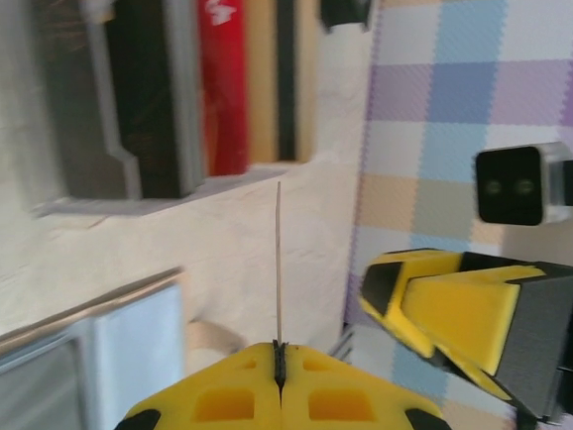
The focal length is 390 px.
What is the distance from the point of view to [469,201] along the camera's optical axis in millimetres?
593

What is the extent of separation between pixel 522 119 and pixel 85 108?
1.914 feet

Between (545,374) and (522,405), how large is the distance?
0.016 meters

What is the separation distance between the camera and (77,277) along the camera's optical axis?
0.615 feet

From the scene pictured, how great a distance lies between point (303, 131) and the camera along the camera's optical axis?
21.2cm

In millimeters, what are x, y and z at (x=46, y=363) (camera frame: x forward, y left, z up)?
(171, 109, -67)

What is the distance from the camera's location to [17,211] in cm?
15.8

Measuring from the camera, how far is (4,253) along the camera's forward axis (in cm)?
15.5

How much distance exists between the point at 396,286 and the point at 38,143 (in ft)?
0.566

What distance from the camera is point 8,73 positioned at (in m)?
0.148

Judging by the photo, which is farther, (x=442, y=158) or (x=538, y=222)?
(x=442, y=158)

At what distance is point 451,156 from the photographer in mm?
599

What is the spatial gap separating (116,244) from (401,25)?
0.581 m

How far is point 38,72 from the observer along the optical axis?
0.508 feet

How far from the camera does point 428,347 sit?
0.647 feet

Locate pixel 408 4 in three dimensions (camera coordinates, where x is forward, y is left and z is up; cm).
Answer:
(60.6, -19.0, 32.6)

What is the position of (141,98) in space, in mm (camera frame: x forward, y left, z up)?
(150, 56, 45)

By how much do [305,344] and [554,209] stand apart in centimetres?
35.8

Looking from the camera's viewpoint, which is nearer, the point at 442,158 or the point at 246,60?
the point at 246,60

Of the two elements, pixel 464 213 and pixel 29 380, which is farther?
pixel 464 213

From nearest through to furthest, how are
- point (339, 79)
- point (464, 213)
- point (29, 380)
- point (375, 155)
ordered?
point (29, 380) → point (339, 79) → point (464, 213) → point (375, 155)

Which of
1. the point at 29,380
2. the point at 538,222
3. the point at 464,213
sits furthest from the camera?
the point at 464,213

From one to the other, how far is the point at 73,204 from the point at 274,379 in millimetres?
150
